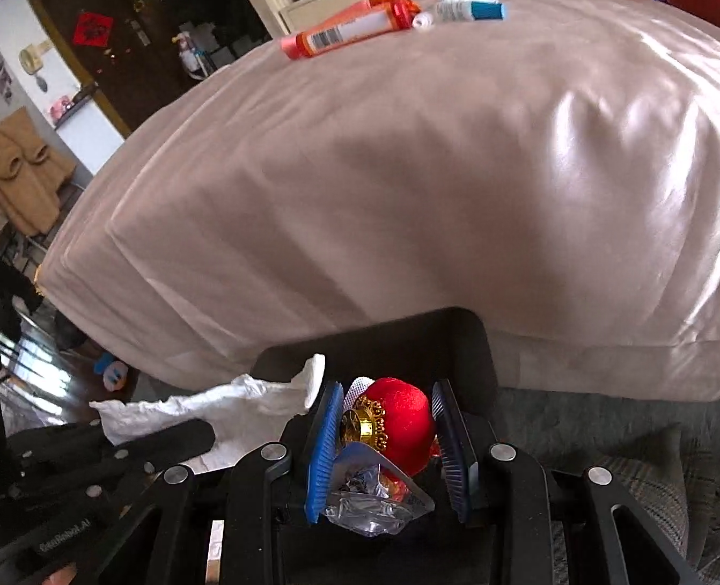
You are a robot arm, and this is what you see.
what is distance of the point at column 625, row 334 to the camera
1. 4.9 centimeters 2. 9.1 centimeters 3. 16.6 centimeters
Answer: 3
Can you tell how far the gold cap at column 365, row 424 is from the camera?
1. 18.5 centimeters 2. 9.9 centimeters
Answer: 2
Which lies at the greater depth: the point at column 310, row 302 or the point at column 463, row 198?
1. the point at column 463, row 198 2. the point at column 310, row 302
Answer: 2
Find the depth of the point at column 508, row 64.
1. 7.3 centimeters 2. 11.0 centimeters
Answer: 2
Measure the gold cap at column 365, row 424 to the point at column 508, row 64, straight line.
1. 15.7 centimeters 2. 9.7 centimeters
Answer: 1
